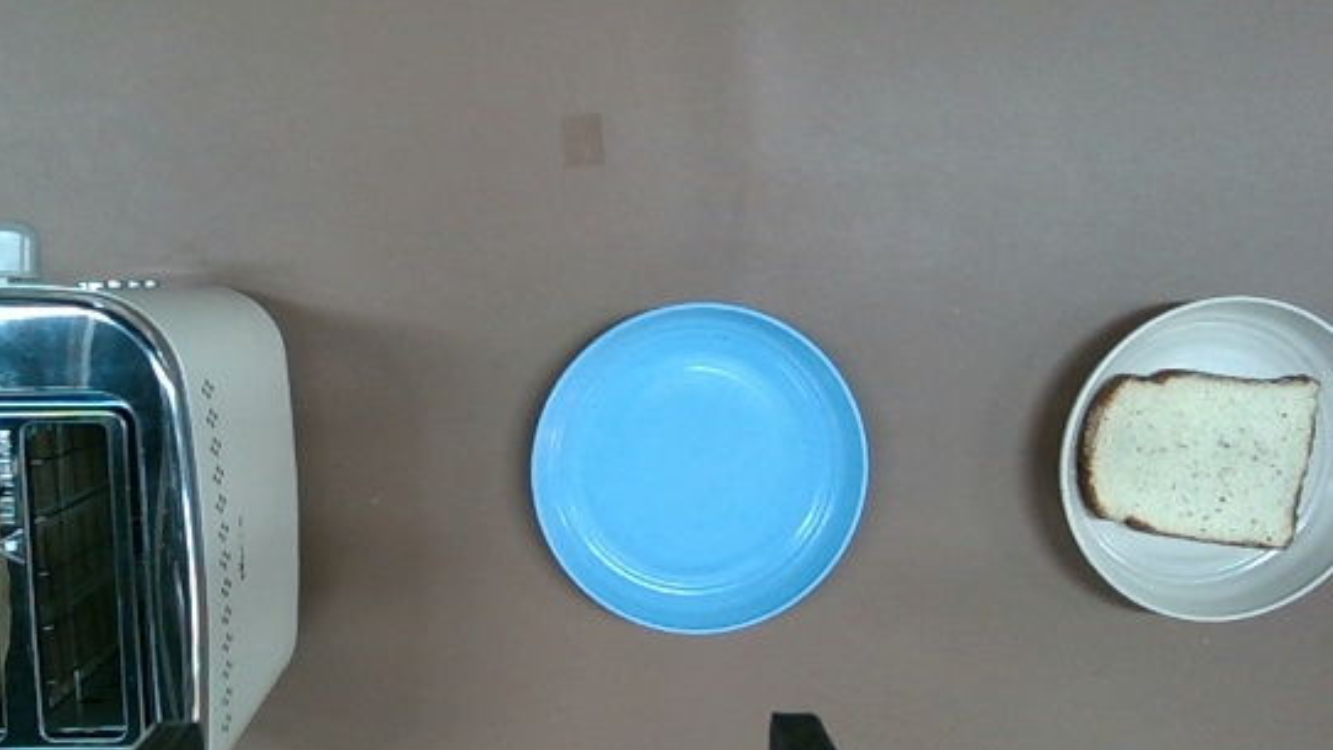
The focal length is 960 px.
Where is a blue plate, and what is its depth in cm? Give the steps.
Location: (702, 443)
Edges: (532, 468), (866, 468)
Size in pixels = 866 − 532 = 334 px
True size ≈ 19.8 cm
Distance = focal length × true size ÷ size in pixels = 960 × 19.8 ÷ 334 = 56.9 cm
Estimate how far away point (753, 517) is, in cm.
57.8
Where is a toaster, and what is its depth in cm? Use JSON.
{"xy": [121, 416], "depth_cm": 39.2}
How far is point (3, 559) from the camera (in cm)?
39.6
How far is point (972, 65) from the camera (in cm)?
55.8
